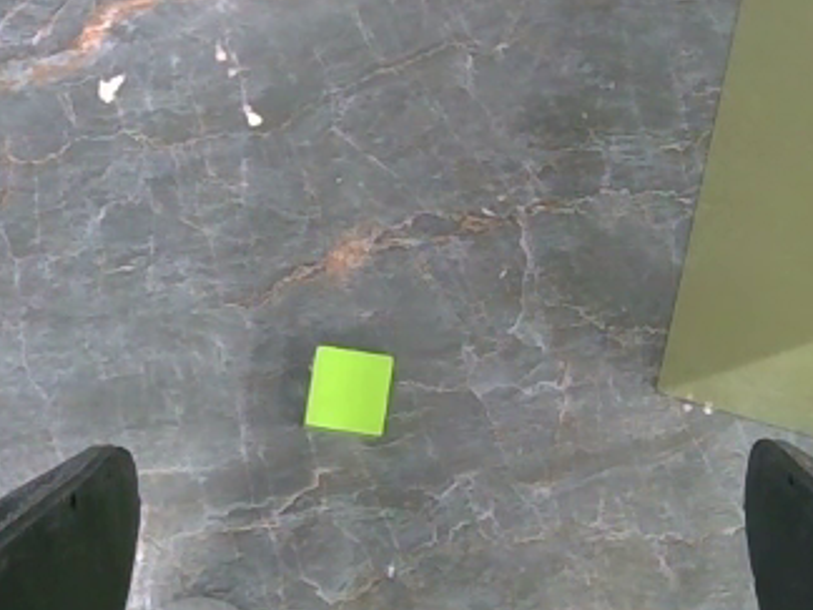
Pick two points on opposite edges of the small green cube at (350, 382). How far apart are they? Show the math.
True size ≈ 2.5 cm
Opposite edges: (343, 429), (356, 350)
Apparent size = √((356 - 343)² + (429 - 350)²) = 80 px
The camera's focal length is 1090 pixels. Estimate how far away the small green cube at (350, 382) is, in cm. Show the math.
Depth = focal length × true size / apparent size = 1090 × 2.5 / 80 = 34.1 cm
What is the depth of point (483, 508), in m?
0.359
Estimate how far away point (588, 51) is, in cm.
39.0
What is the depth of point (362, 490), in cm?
35.3
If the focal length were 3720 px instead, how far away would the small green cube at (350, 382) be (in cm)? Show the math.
Depth = focal length × true size / apparent size = 3720 × 2.5 / 80 = 116.2 cm
